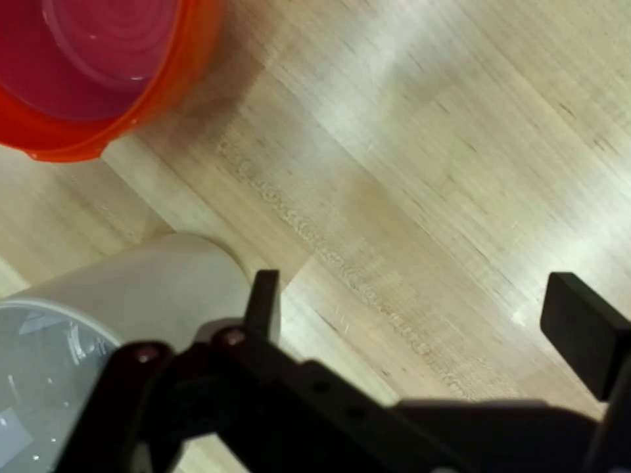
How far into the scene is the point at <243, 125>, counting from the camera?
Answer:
about 25.9 centimeters
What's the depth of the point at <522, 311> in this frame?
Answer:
about 25.4 centimeters
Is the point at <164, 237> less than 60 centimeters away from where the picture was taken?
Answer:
yep
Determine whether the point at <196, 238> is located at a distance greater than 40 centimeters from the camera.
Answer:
nope
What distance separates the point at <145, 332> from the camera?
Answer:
about 18.0 centimeters
